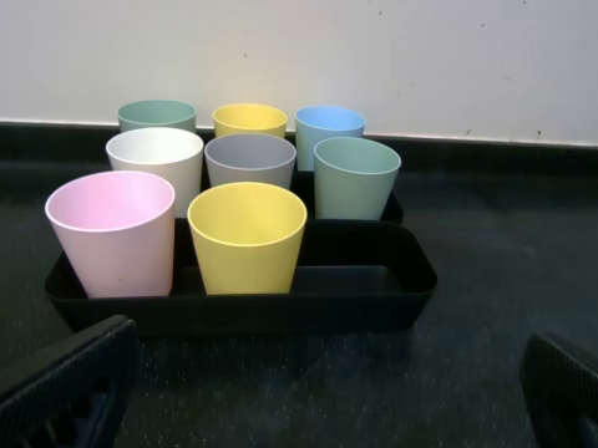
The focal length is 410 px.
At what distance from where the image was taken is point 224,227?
30.1 cm

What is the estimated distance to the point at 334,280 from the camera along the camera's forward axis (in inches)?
13.65

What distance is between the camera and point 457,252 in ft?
1.331

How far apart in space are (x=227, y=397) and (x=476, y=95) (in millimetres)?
453

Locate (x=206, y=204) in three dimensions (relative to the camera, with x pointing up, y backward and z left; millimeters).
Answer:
(13, -281, 64)

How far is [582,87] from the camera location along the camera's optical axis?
51.0cm

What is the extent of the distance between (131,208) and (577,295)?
1.266 ft

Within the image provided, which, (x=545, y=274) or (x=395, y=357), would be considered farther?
(x=545, y=274)

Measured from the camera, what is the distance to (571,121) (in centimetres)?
53.1

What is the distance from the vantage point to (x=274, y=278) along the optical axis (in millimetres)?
265

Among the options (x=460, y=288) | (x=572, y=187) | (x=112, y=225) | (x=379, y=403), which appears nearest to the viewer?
(x=379, y=403)

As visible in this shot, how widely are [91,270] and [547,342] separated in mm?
247

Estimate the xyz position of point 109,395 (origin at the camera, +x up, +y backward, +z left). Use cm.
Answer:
(-3.7, -8.7, 4.1)

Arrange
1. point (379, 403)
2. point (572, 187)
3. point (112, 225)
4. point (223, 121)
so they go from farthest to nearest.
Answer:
point (572, 187) → point (223, 121) → point (112, 225) → point (379, 403)

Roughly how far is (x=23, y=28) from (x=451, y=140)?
0.518 meters

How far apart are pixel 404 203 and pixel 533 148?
0.691 feet

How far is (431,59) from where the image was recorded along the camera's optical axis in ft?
1.539

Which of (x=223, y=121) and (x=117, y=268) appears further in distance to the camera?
(x=223, y=121)

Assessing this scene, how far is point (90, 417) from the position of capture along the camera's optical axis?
0.273 feet

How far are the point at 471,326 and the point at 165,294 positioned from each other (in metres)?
0.236

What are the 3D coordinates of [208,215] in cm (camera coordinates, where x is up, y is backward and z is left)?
(0.6, -28.5, 6.3)

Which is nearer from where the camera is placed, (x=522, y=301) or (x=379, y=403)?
(x=379, y=403)

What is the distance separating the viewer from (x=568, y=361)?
7.8cm
